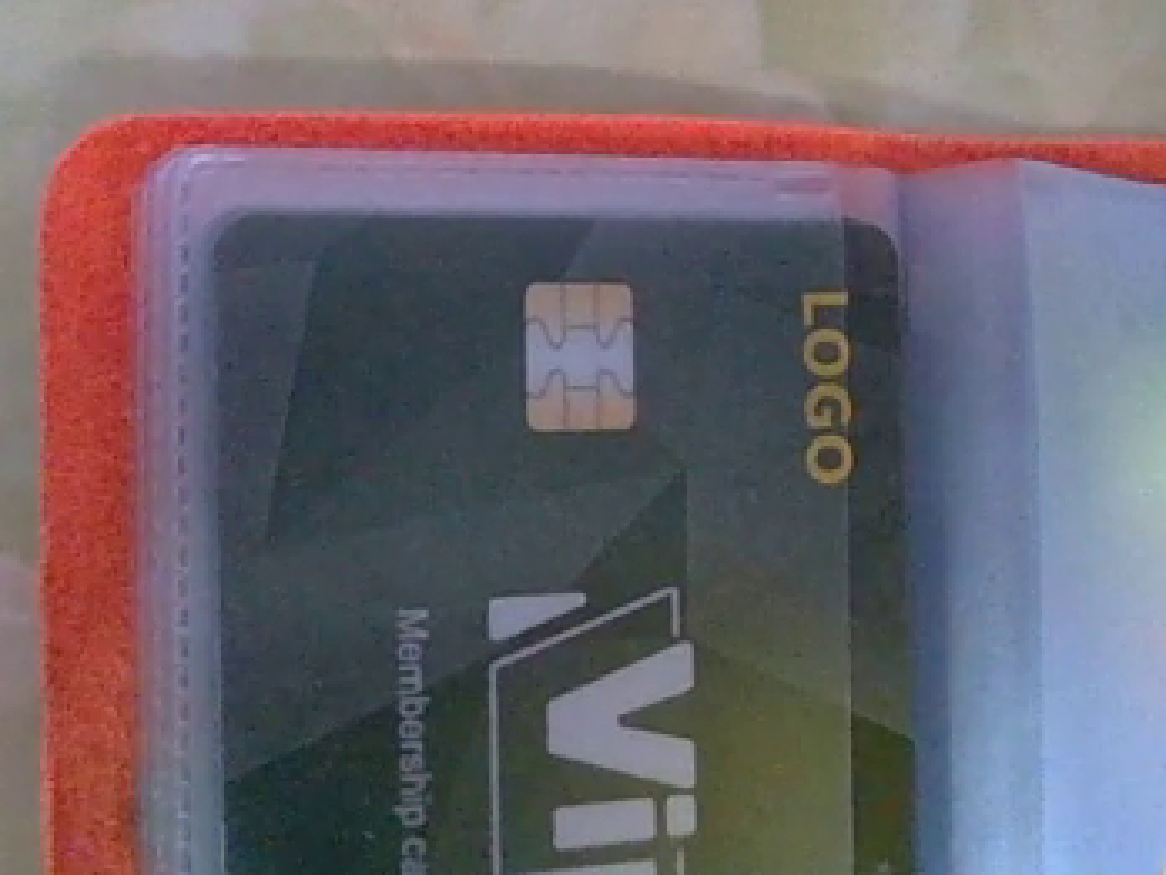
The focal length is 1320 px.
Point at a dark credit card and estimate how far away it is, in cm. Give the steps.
Pixel: (567, 658)
Edge pixels: (223, 689), (910, 678)
Span in the image = √((910 − 223)² + (689 − 678)²) = 687 px
Actual span ≈ 5.7 cm
Distance = focal length × actual span ÷ span in the image = 1320 × 5.7 ÷ 687 = 11.0 cm
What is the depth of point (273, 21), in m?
0.112
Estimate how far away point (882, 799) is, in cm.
11.1
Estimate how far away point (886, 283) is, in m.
0.111
